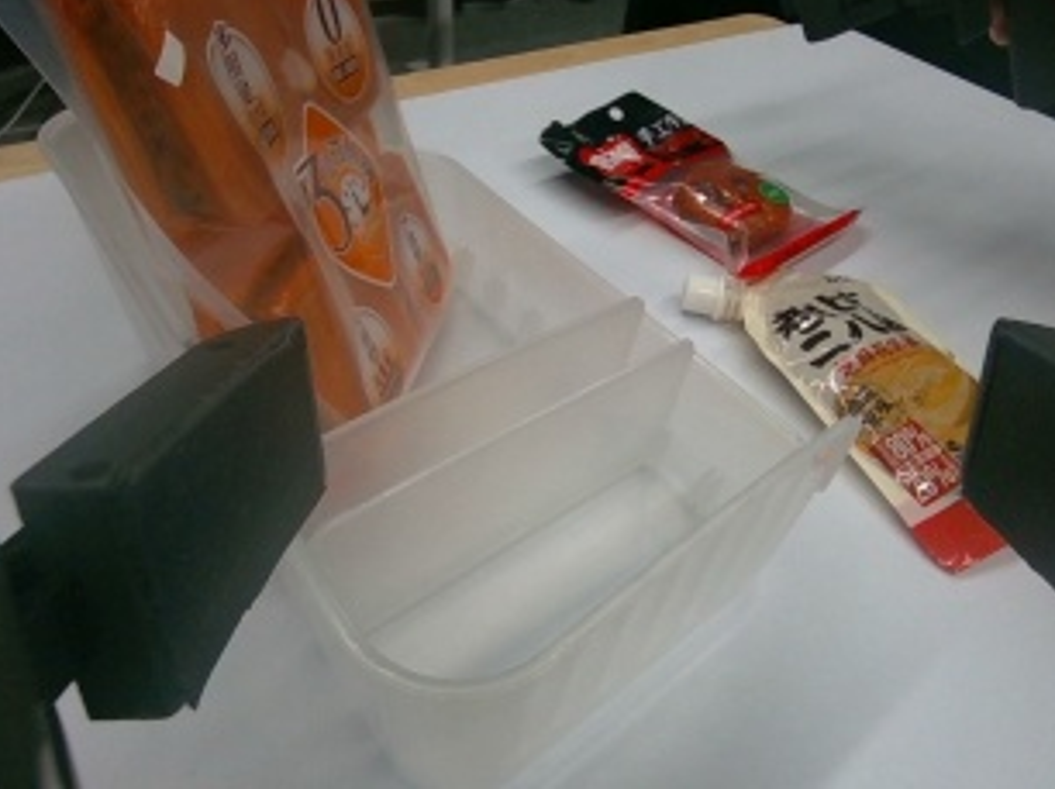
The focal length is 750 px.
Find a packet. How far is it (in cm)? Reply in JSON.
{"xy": [636, 146], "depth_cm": 41.8}
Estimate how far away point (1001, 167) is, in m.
0.502
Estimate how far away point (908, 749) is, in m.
0.212
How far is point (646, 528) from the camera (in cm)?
25.7
